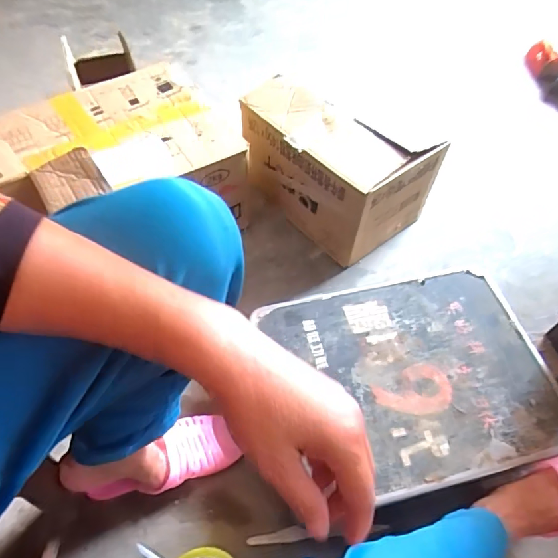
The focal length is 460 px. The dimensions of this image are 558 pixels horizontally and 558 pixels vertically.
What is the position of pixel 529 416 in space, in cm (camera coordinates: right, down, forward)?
(34.3, 18.9, 62.7)

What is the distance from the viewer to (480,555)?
0.488 meters

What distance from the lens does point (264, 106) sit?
84.1cm

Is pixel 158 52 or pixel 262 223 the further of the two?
pixel 158 52

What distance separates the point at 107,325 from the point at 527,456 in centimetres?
57.9

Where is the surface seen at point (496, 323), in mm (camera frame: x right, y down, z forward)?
(336, 69, 705)

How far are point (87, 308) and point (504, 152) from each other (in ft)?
3.912

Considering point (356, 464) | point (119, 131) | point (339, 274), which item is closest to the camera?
point (356, 464)

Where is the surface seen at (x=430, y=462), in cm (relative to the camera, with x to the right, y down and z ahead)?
(19.6, 23.7, 59.0)

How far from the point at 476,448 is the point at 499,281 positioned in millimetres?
382

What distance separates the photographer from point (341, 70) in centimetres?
126.6

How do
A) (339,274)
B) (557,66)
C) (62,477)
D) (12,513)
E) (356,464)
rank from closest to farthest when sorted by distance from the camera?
(356,464)
(62,477)
(12,513)
(339,274)
(557,66)

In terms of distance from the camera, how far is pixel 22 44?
1203 millimetres

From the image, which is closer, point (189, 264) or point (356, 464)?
point (356, 464)

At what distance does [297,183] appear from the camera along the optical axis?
2.757 feet

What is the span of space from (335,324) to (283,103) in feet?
1.369

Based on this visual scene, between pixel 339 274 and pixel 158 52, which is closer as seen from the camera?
pixel 339 274

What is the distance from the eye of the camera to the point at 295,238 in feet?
2.967

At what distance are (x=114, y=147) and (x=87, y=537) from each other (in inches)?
23.50

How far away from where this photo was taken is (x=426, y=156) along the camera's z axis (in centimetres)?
77.0

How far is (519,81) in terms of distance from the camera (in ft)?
3.985

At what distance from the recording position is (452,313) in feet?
2.352
